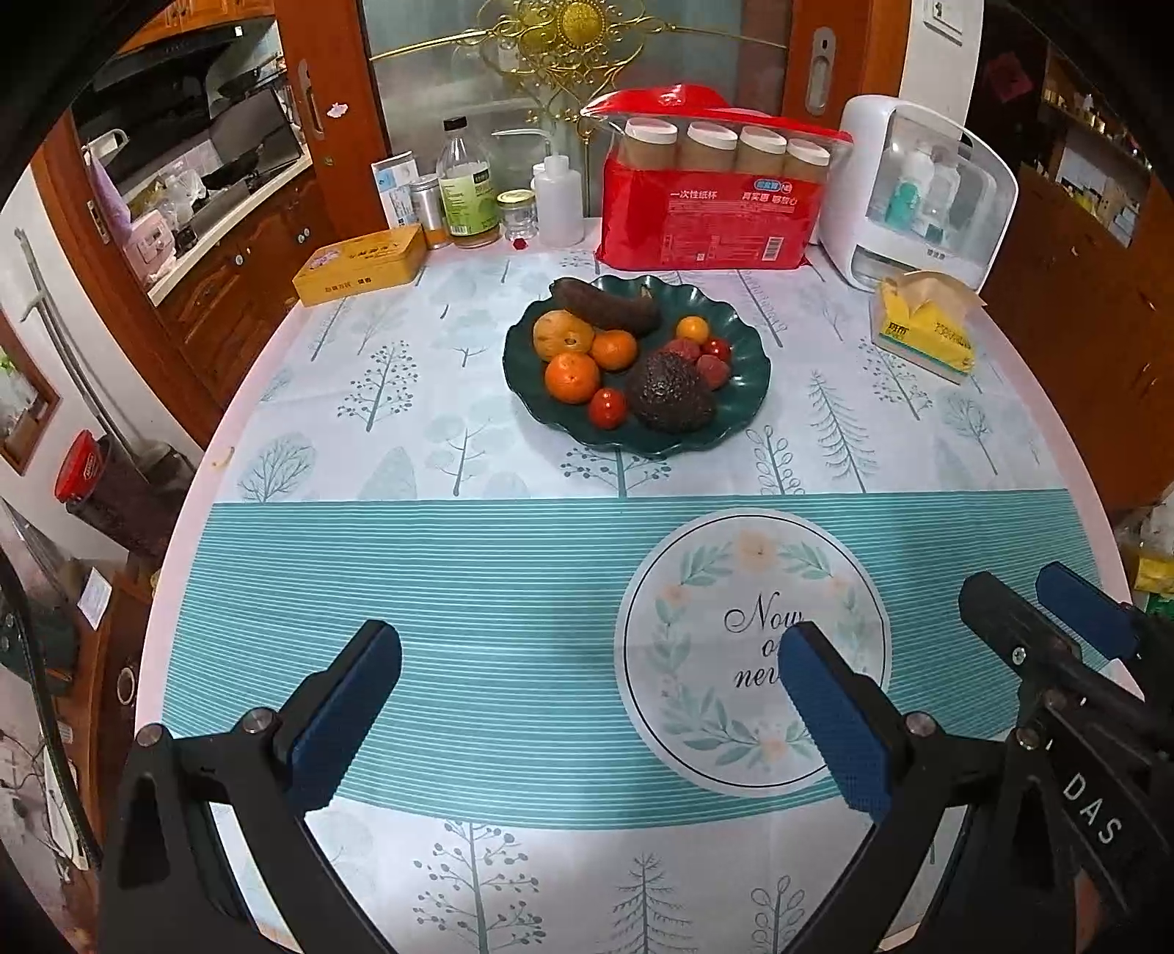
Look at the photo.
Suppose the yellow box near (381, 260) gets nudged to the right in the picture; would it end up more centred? Yes
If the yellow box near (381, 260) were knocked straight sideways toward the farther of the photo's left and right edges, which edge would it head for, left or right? Right
